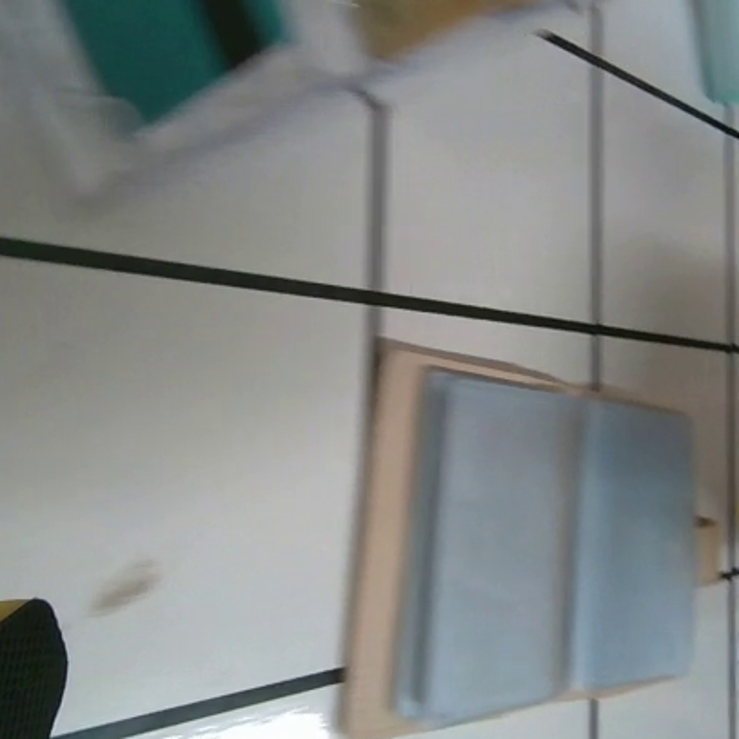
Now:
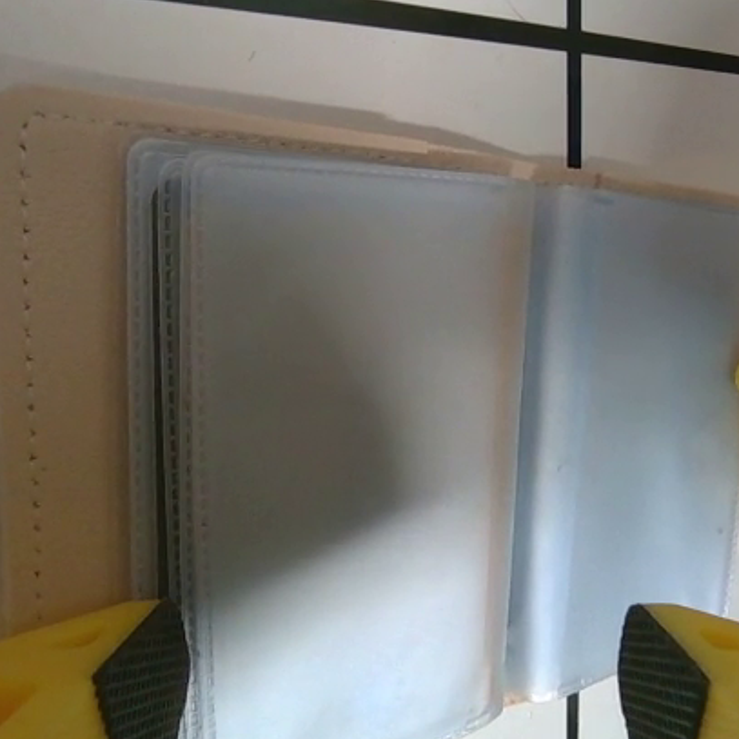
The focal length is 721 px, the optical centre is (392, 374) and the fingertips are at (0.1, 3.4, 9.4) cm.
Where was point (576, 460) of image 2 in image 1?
[600, 553]
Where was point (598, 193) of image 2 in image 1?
[611, 406]
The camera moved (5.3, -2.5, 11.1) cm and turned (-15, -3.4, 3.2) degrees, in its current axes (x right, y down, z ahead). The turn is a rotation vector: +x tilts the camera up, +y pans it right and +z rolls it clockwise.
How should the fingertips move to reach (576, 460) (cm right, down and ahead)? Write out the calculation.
Match in image 1: (600, 553)
Lens distortion: small
With the camera's turn undone = (600, 553) rotated by (15, 3.4, -3.2) degrees = (645, 349)
Disparity in y = 349 - 460 = -111 px
Pixels from centre = 349 - 374 = -25 px
Depth = (focal length · move down - pixels from centre · move ahead) / disparity = (721 · (-2.5) - (-25) · 11.1) / (-111) = (-1802.5 - (-277.5)) / (-111) = -1525 / (-111) = 13.7 cm
Right of the camera = (x - centre x) · depth / focal length = (576 - 392) · 13.7 / 721 = 3.5 cm
Down from the camera = (y - centre y) · depth / focal length = (460 - 374) · 13.7 / 721 = 1.6 cm
From the fingertips = (right, down, depth) - fingertips = (3.5, 1.6, 13.7) - (0.1, 3.4, 9.4) = (3.4, -1.8, 4.3) cm
If I closed now, would that point be between the fingertips? no
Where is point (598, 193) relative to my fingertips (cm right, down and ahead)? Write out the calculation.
Match in image 1: (611, 406)
Lens distortion: small
With the camera's turn undone = (611, 406) rotated by (15, 3.4, -3.2) degrees = (661, 199)
Disparity in x = 661 - 598 = 63 px
Pixels from centre = 661 - 392 = 269 px
Depth = (focal length · move right - pixels from centre · move ahead) / disparity = (721 · 5.3 - 269 · 11.1) / 63 = (3821.3 - 2985.9) / 63 = 835.4 / 63 = 13.3 cm
Right of the camera = (x - centre x) · depth / focal length = (598 - 392) · 13.3 / 721 = 3.8 cm
Down from the camera = (y - centre y) · depth / focal length = (193 - 374) · 13.3 / 721 = -3.3 cm
From the fingertips = (right, down, depth) - fingertips = (3.8, -3.3, 13.3) - (0.1, 3.4, 9.4) = (3.7, -6.7, 3.9) cm
If I closed now, would that point be between the fingertips? no
